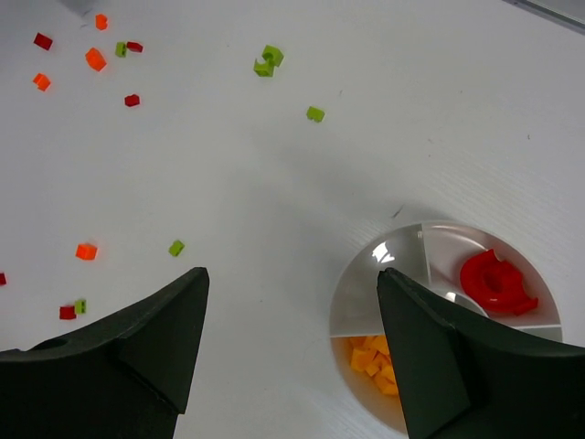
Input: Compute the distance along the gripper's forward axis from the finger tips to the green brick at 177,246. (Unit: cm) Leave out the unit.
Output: 16.4
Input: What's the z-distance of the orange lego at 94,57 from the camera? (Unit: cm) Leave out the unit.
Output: 44.3
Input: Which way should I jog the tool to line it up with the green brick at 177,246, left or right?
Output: left
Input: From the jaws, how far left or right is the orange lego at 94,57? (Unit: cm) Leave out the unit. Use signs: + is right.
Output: -24.8
